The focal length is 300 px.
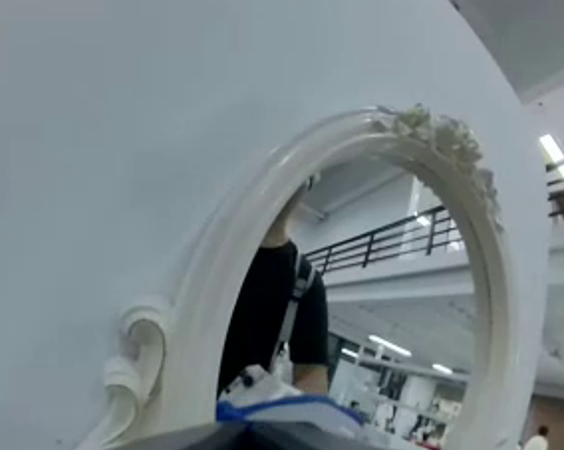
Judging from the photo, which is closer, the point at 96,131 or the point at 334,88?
the point at 96,131

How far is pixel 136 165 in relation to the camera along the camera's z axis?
0.917 feet

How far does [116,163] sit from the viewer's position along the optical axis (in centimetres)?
27.3

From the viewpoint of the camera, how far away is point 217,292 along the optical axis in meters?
0.26

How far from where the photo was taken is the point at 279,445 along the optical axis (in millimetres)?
80

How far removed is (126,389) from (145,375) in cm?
2.1

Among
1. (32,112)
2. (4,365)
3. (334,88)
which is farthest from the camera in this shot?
(334,88)

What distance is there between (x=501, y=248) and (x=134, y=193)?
0.55 m

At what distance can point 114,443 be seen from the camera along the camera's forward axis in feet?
0.63

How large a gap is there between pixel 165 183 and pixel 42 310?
0.565ft

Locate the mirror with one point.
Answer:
[392, 300]

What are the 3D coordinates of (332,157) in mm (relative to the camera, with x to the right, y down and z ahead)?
(59, -79, 354)

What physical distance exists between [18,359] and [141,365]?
124 mm

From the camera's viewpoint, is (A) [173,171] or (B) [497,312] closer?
(A) [173,171]

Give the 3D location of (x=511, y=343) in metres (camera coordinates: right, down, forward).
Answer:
(0.395, 0.184, 0.428)

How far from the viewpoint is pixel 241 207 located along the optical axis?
11.31 inches

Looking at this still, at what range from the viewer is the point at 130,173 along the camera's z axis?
0.904 ft

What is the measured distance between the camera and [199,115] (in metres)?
0.32
